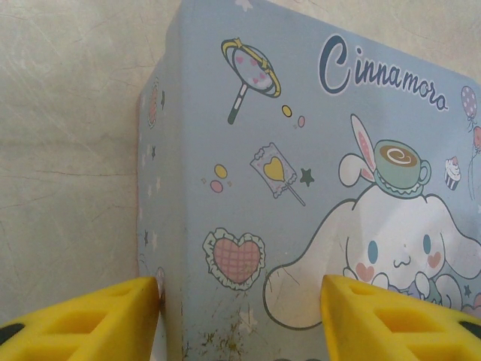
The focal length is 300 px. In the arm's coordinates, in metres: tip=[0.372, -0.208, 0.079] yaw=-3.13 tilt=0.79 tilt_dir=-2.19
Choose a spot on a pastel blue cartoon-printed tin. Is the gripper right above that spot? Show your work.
Pastel blue cartoon-printed tin: at (301, 150)
Where the gripper would land: (238, 293)
Error right in the picture ≈ 0.013 m
Error up in the picture ≈ 0.044 m
Picture right, in the arm's axes = (cos(yaw), sin(yaw)) = (cos(-3.13), sin(-3.13)) = (-1.000, -0.012)
Picture up, in the arm's axes = (-sin(yaw), cos(yaw)) = (0.012, -1.000)
Move = error right × picture right + error up × picture up = 0.013 × (-1.000, -0.012) + 0.044 × (0.012, -1.000) = (-0.012, -0.044) m
Goal = tip + move = (0.372, -0.208) + (-0.012, -0.044) = (0.360, -0.252) m
Distance to move = √((-0.012)² + (-0.044)²) = 0.046 m
Lined up (within 0.02 m)? 0.046 ≥ 0.02, so no
